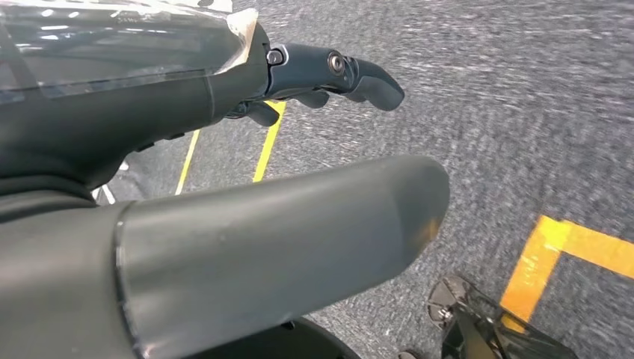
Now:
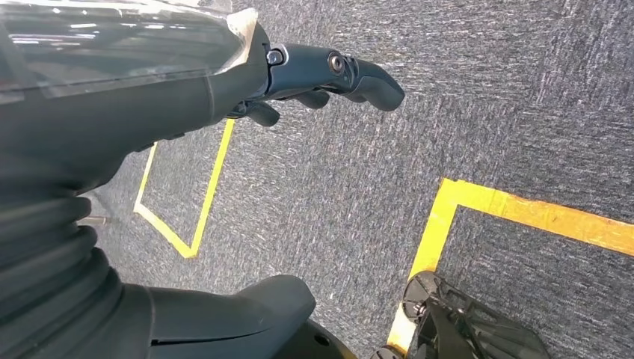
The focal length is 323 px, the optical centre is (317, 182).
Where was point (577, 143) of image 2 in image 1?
out of view
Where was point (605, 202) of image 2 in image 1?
out of view
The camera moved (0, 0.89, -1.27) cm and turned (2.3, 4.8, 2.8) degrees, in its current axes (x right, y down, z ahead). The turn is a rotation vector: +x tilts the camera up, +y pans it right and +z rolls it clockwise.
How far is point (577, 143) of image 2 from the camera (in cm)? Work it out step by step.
In image 1: out of view, so can't triangulate
Depth by eye ≈ 38.3 cm
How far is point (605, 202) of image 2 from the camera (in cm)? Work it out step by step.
In image 1: out of view, so can't triangulate
Depth by eye ≈ 36.1 cm
